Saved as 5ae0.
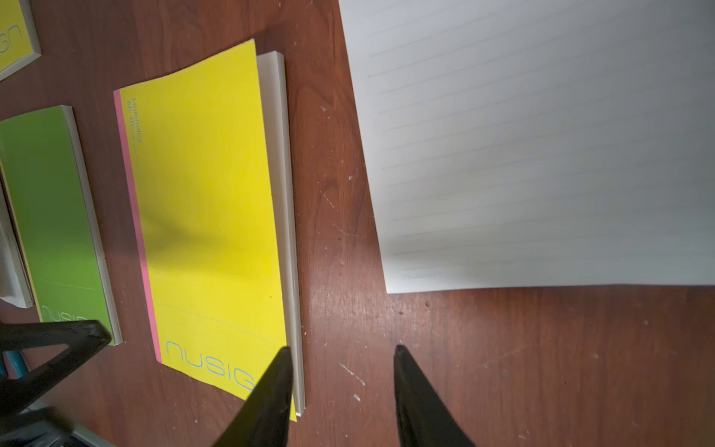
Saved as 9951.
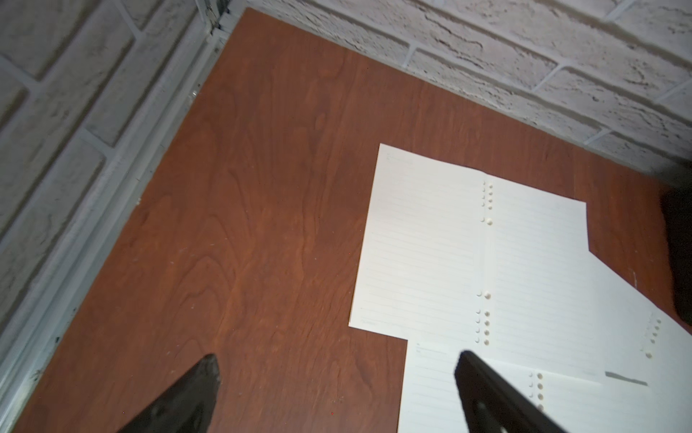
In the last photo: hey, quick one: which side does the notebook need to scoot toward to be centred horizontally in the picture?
Left
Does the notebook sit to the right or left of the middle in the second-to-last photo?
Left
